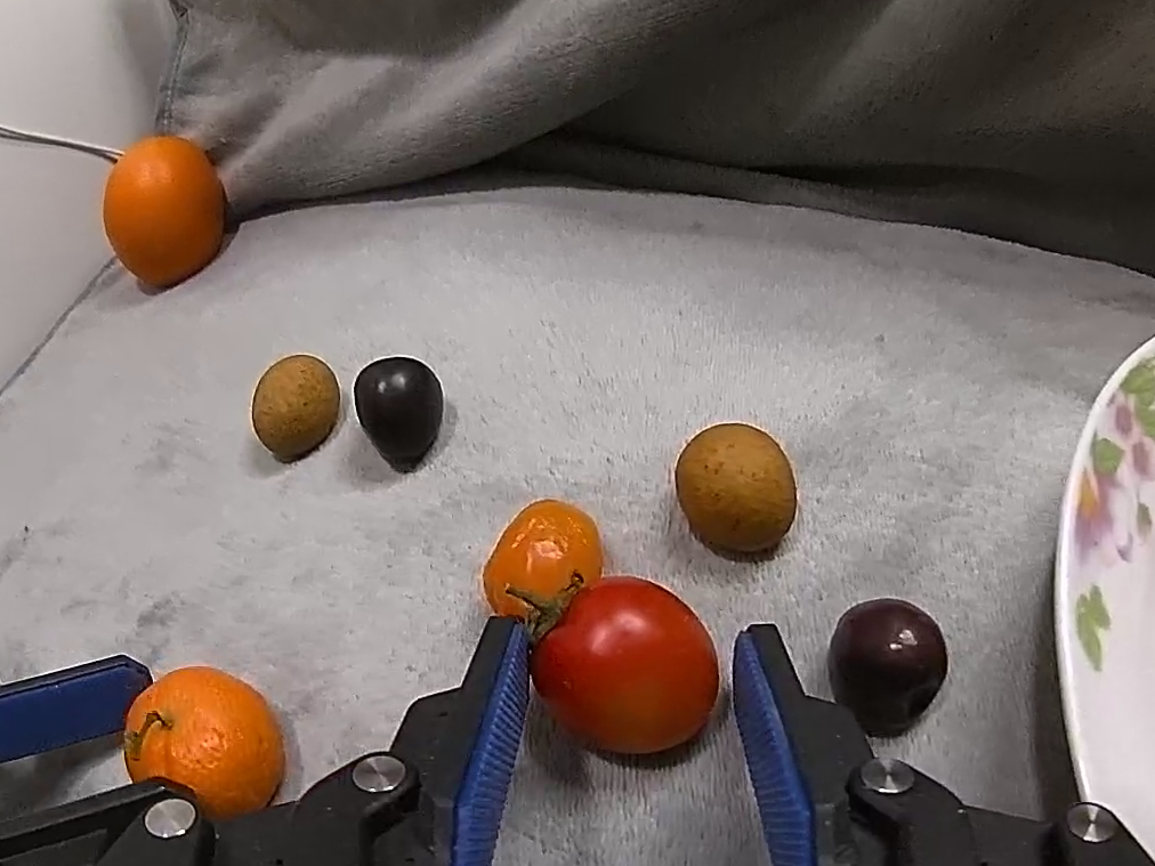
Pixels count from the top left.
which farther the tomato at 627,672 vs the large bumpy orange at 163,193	the large bumpy orange
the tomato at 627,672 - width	3.0 cm
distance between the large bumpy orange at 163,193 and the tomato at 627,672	30.6 cm
